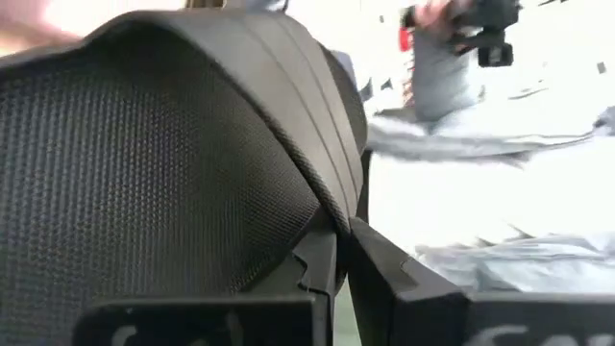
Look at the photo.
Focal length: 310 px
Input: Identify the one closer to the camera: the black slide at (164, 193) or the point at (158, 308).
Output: the point at (158, 308)
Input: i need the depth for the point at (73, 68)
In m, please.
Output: about 0.093 m
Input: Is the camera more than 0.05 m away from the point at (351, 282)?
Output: yes
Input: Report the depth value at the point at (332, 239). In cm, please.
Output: about 8.5 cm
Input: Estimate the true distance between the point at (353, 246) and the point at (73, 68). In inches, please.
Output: about 3.9 in
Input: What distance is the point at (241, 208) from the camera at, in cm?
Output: about 13.8 cm
